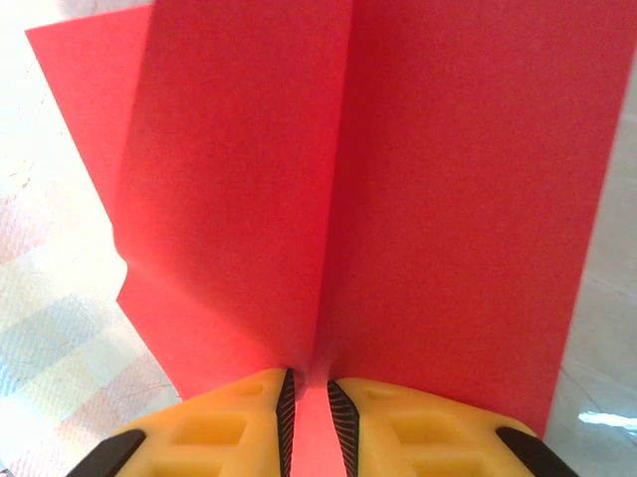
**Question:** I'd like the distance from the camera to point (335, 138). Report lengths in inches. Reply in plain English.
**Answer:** The depth is 2.4 inches.

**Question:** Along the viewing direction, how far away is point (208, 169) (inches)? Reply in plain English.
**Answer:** 2.9 inches or so.

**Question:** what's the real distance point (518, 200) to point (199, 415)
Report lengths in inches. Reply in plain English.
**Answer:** My estimate is 2.5 inches.

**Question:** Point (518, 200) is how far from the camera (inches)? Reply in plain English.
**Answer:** 2.0 inches.

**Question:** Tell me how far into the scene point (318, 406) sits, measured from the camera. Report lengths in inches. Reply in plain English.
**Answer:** I'd say 3.7 inches.

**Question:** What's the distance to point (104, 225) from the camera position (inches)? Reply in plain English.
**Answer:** 4.3 inches or so.

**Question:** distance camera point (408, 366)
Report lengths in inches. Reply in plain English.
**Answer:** Around 2.9 inches.

